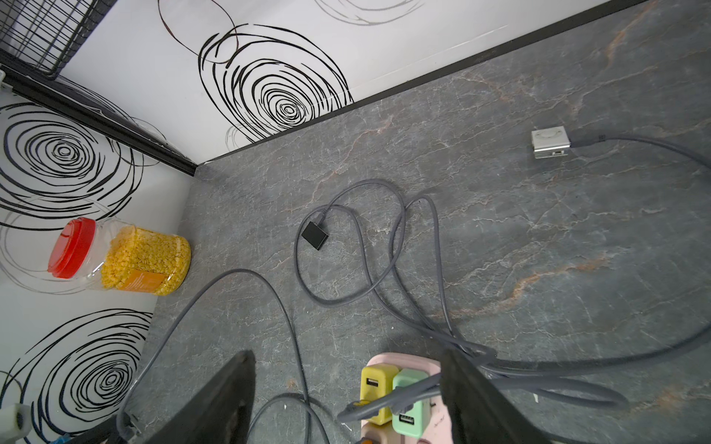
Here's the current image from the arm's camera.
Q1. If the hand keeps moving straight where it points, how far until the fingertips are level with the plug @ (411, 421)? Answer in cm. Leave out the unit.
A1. 5.3

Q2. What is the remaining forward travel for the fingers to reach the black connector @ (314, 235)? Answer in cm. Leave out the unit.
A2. 28.7

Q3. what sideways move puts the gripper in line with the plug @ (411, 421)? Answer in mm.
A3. 51 to the right

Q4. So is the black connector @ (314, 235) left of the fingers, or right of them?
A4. left

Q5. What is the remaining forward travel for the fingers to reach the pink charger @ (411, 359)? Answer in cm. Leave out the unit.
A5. 11.1

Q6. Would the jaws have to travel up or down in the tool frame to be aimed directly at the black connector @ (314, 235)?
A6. down

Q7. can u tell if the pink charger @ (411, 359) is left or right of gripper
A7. right

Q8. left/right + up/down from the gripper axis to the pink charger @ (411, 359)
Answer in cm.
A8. 6.5 to the right / 15.0 down

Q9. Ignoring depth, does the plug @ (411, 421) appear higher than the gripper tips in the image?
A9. no

